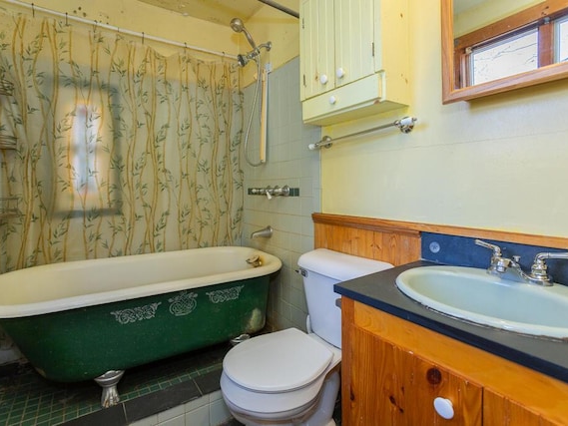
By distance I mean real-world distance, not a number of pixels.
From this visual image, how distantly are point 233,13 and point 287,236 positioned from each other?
1699 mm

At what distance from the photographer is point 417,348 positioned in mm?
753

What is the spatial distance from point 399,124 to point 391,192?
29cm

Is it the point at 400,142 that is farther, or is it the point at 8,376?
the point at 8,376

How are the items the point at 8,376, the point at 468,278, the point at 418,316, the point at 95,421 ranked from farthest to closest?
the point at 8,376 → the point at 95,421 → the point at 468,278 → the point at 418,316

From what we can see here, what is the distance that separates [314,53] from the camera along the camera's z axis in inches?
55.7

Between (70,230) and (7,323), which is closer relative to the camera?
(7,323)

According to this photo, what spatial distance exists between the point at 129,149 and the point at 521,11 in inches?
81.9

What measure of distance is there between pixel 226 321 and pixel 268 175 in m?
1.04

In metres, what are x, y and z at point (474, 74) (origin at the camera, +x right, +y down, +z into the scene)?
(0.64, -0.46, 1.04)

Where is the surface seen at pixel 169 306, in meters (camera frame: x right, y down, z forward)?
(-0.59, 0.48, 1.56)

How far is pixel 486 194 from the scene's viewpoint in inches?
41.4

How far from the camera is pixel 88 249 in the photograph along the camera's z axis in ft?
6.41

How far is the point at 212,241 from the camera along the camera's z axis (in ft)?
7.87

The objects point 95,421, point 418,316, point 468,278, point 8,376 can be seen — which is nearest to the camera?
point 418,316

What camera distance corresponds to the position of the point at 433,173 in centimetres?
120

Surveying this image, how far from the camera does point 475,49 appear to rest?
1041 mm

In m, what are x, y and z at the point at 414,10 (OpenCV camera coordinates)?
(0.52, -0.80, 1.22)

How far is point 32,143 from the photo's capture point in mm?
1761

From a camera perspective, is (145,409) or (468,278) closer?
(468,278)

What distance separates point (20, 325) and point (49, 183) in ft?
3.00

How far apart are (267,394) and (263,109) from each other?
69.1 inches

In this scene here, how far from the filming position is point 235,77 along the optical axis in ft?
7.93
